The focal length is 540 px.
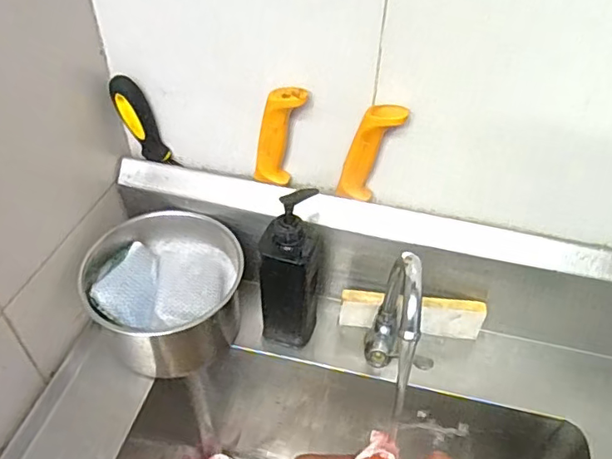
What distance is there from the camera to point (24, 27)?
1.671ft

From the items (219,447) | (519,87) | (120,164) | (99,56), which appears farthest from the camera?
(219,447)

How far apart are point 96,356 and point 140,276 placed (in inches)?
4.55

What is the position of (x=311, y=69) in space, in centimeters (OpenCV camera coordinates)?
(0.6, -16.6, 55.9)

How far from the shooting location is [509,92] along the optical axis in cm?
52.0

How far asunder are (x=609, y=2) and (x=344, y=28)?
23.3cm

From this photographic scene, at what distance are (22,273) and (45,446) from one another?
18.9cm

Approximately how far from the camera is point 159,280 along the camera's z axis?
25.28 inches

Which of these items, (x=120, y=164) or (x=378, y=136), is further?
(x=120, y=164)

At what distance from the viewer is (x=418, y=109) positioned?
555 millimetres

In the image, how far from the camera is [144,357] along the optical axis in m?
0.64

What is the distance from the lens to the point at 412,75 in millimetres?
531

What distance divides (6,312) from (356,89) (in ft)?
1.36

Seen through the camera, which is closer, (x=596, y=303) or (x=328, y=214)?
(x=328, y=214)

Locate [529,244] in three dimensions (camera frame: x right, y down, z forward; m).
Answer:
(0.267, 0.017, 0.627)

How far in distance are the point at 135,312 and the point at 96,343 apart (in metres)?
0.09

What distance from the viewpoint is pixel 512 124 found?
0.54 metres

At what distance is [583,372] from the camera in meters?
0.66

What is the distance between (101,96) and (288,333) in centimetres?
35.4

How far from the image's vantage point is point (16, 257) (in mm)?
563

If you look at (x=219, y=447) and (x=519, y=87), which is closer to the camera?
(x=519, y=87)

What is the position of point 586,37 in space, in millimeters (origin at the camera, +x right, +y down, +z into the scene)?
(249, -170, 462)

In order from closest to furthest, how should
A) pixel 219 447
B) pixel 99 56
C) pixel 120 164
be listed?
pixel 99 56 → pixel 120 164 → pixel 219 447
